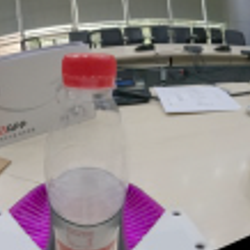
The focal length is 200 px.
(1) Please tell me the depth of the white cardboard box at column 26, row 97 as seen from the camera.
Solution: I'd estimate 0.44 m.
(2) Would you say the surface at column 3, row 127 sits under 0.3 m away from the camera? Reply YES or NO.
Solution: NO
(3) What's the depth to the beige table at column 186, row 159?
Solution: Looks like 0.40 m.
(4) Estimate how far the white cardboard box at column 26, row 97 lies from the beige table at column 186, row 159 in the physical scene.
Solution: Close to 0.40 m.
(5) Depth check: is the surface at column 1, row 8 in front of the surface at column 154, row 51 from the camera's point of view? Reply YES or NO.
Solution: NO
(6) how far behind the surface at column 230, row 35, depth-wise, is the surface at column 99, row 33?
Solution: About 1.43 m.
